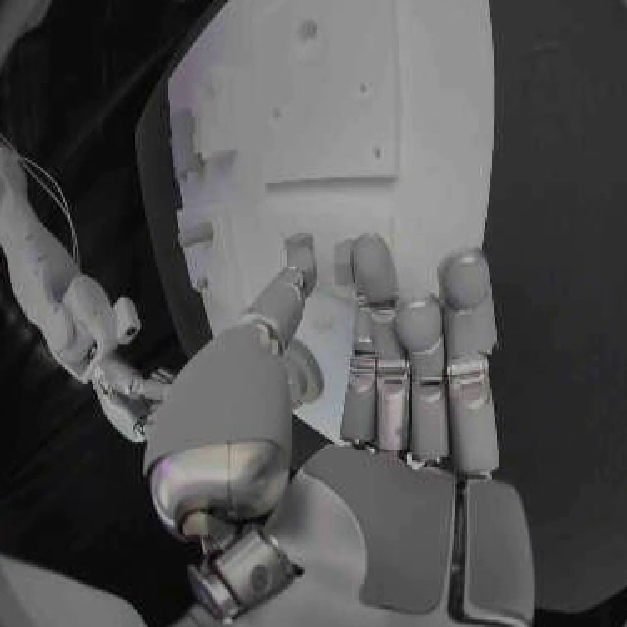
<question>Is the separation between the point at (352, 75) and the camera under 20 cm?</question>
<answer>Yes</answer>
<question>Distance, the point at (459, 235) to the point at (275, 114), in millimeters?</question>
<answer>142 mm</answer>
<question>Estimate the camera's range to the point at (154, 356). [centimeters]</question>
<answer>132.9 cm</answer>
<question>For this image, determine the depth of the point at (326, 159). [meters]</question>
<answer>0.133 m</answer>
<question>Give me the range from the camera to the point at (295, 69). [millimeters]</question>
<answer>121 mm</answer>
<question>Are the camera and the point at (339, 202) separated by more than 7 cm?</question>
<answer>Yes</answer>
